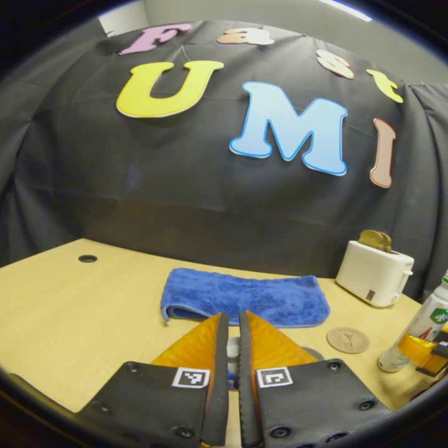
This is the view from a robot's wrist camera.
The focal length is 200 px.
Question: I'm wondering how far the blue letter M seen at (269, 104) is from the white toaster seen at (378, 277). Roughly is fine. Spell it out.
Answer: Seventy-five centimetres.

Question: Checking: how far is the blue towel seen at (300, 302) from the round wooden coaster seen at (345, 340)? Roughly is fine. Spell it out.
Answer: Fifteen centimetres.

